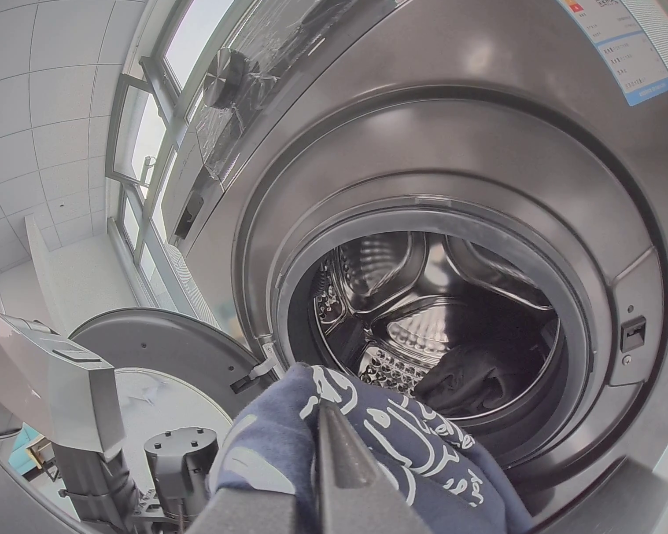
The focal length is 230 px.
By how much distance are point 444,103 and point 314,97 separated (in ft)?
0.286

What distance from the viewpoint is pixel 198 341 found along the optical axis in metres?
0.261

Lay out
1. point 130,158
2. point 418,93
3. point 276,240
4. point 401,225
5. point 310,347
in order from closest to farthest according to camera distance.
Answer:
1. point 418,93
2. point 401,225
3. point 276,240
4. point 310,347
5. point 130,158

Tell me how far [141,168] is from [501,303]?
2.885m

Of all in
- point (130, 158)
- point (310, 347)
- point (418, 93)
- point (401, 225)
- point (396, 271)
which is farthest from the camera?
point (130, 158)

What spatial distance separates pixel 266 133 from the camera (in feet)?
0.559

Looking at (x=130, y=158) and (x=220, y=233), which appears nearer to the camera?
(x=220, y=233)

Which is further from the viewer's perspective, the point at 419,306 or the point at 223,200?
the point at 419,306

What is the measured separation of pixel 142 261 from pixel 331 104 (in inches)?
134.43

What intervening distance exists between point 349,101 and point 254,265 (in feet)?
0.629

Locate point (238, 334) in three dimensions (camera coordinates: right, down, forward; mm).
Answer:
(-151, 108, 334)

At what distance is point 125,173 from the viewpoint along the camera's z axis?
179.7 cm

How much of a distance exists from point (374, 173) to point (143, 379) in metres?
0.366

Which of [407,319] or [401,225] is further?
[407,319]

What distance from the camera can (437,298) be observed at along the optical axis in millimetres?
450

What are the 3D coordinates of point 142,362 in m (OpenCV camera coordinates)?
(-0.257, 0.130, 0.229)

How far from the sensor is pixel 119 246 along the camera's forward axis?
2332 millimetres

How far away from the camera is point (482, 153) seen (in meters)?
0.115

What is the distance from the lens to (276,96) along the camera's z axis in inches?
5.94

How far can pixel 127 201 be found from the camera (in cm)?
217.9

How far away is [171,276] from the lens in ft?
6.504

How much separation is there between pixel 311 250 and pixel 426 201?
4.01 inches

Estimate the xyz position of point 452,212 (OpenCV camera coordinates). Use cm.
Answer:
(7.4, -3.4, 13.4)
